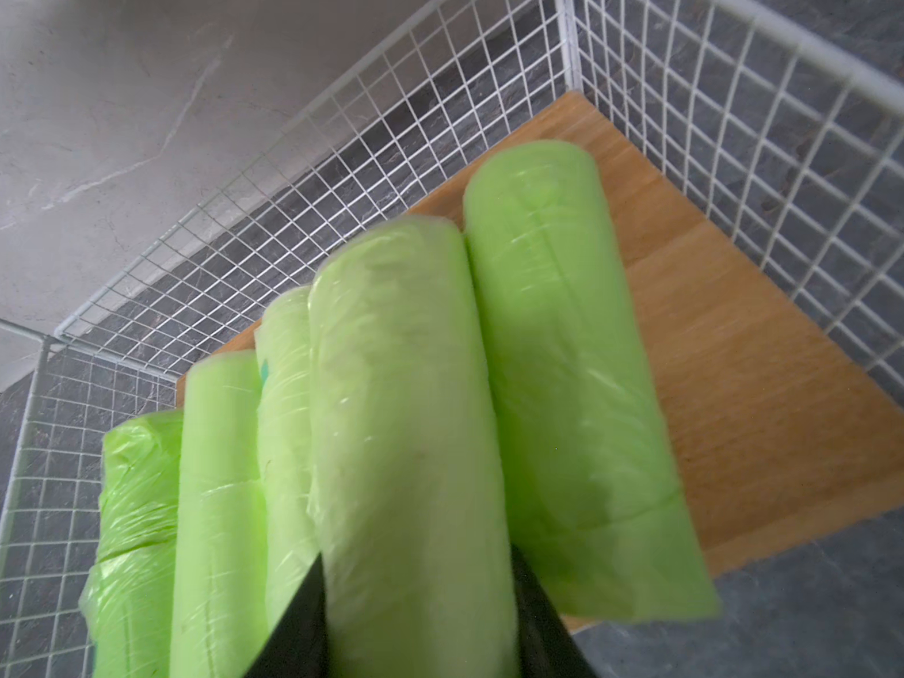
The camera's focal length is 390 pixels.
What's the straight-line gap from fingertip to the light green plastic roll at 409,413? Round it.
Approx. 4 cm

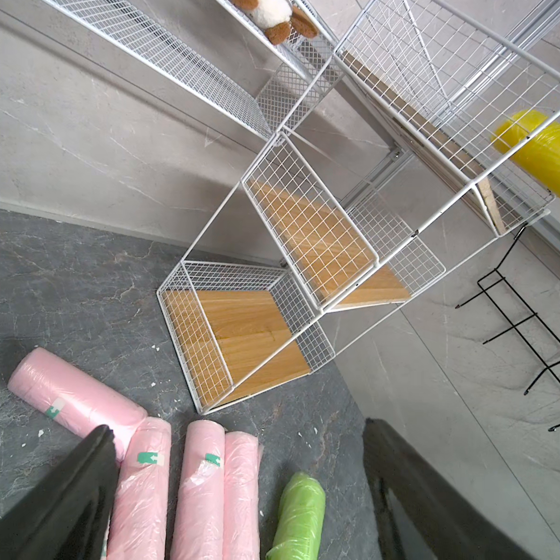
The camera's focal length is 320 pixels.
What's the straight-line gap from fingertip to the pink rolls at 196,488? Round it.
Approx. 30 cm

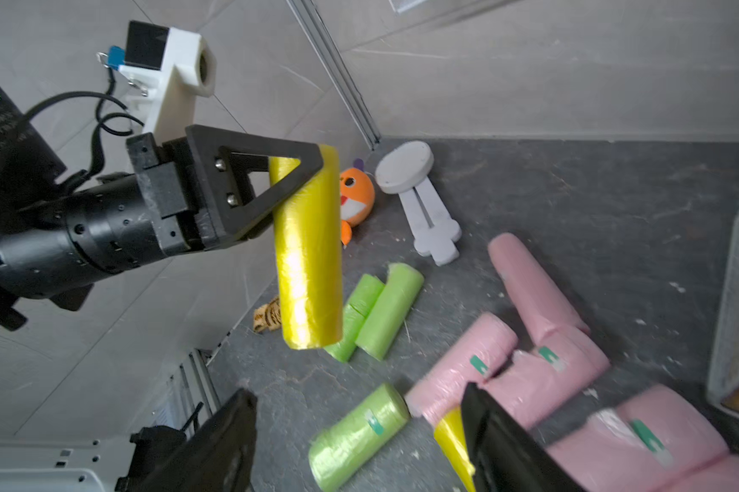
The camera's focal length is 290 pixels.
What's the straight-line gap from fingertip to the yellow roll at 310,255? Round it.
Approx. 11 cm

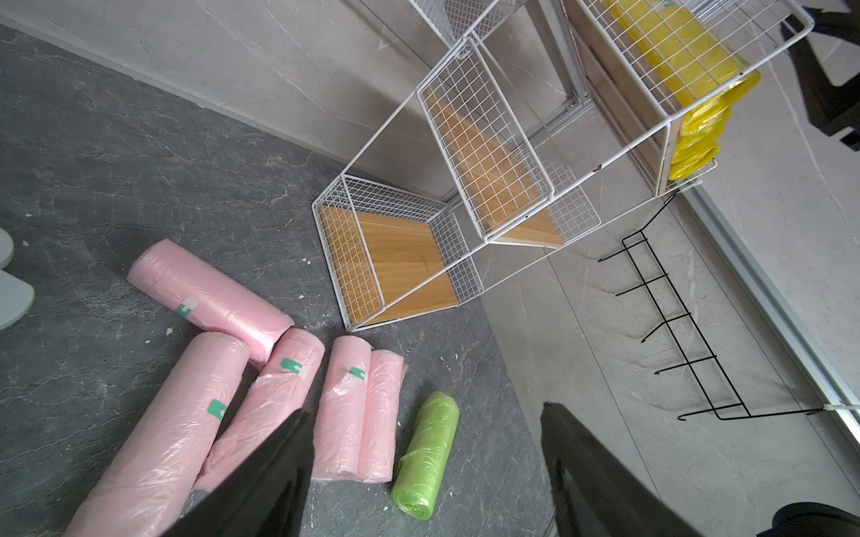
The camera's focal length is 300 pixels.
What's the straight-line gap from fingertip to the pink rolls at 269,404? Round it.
Approx. 23 cm

